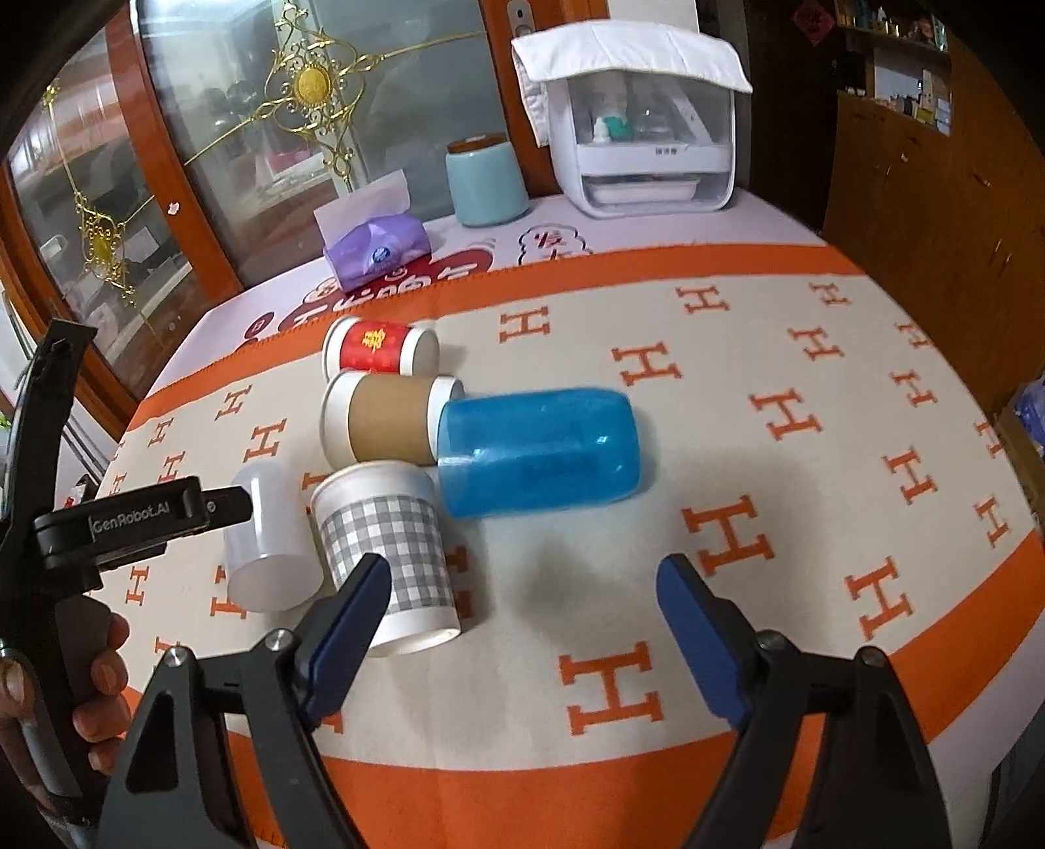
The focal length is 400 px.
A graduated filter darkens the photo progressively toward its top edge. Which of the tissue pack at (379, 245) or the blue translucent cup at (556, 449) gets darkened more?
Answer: The tissue pack
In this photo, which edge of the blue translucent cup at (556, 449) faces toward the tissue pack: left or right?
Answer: Left
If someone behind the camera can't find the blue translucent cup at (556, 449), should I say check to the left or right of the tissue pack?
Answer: Right
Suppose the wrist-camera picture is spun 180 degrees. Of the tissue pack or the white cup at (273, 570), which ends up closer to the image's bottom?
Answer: The tissue pack
